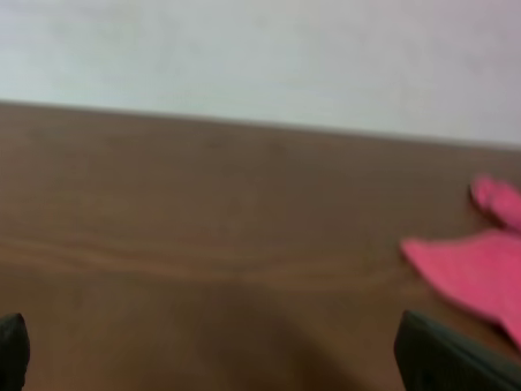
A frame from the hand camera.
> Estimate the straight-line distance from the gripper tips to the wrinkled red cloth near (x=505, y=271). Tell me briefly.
Around 38.1 cm to the wrinkled red cloth near (x=505, y=271).
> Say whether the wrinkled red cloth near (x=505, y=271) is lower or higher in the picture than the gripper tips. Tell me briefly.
The wrinkled red cloth near (x=505, y=271) is higher in the picture.
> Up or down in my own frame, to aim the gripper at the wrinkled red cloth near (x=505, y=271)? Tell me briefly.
The gripper should go down.
